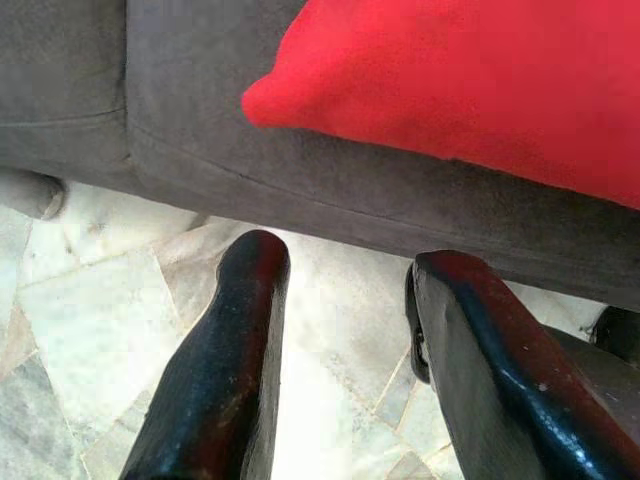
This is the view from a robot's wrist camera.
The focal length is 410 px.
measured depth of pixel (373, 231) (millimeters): 256
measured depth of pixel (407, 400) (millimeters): 622
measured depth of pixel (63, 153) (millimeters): 292
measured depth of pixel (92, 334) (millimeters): 727
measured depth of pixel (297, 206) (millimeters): 260
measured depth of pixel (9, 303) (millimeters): 758
